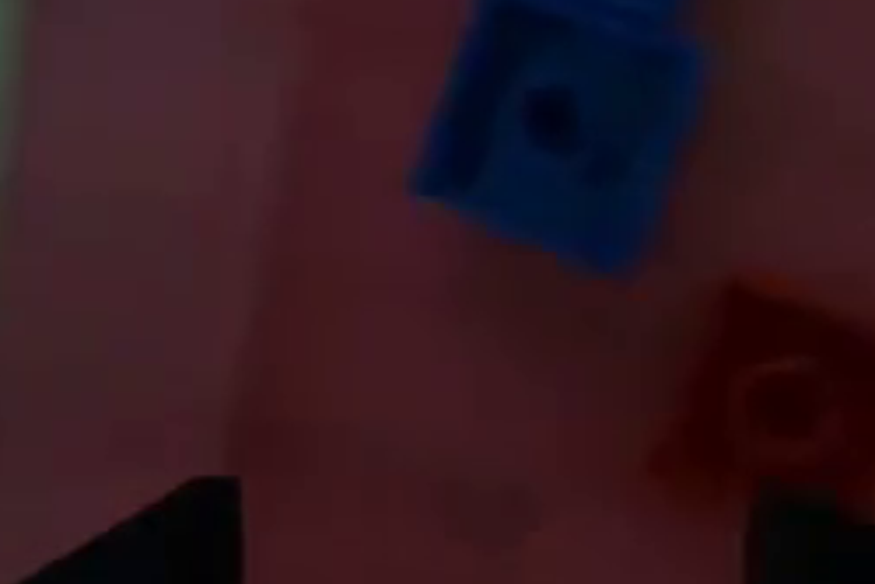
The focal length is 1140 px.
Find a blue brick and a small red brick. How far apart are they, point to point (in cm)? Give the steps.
Blue brick: at (572, 8), depth ≈ 15.6 cm
Small red brick: at (778, 386), depth ≈ 15.8 cm
Difference across the image ≈ 5.9 cm
Depth difference = 15.8 - 15.6 = 0.2 cm
Total distance = sqrt(difference across the image^2 + depth difference^2) = sqrt(5.9^2 + 0.2^2) = 5.9 cm
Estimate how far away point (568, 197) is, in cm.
16.4
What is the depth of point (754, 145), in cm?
17.5
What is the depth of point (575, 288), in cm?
18.3
